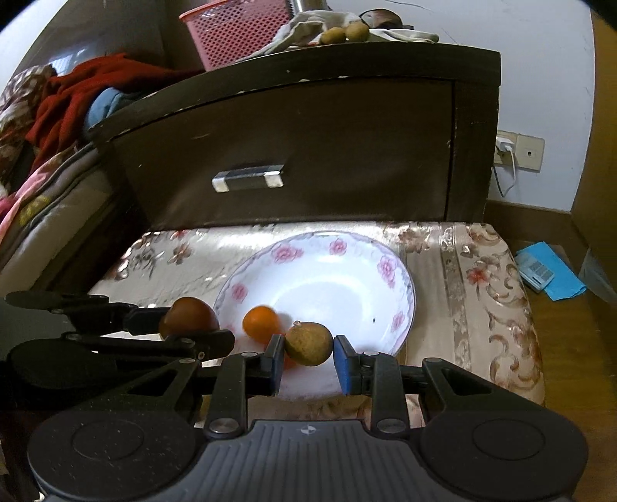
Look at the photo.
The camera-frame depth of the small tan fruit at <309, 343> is 13.0 cm.
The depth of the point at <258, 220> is 35.9 cm.
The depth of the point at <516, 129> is 47.0 cm.
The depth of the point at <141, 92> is 37.4 cm.
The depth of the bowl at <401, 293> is 22.5 cm.
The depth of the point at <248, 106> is 25.4 cm.
